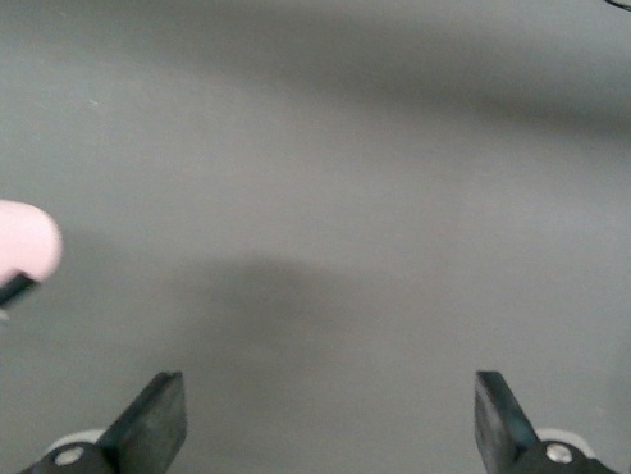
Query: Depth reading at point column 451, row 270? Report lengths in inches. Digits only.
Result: 22.1
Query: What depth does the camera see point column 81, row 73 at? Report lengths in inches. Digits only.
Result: 23.6
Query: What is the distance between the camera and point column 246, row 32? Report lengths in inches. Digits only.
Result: 22.3
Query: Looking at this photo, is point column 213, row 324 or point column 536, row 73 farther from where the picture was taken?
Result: point column 213, row 324
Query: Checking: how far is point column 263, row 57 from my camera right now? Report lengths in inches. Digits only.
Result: 22.3
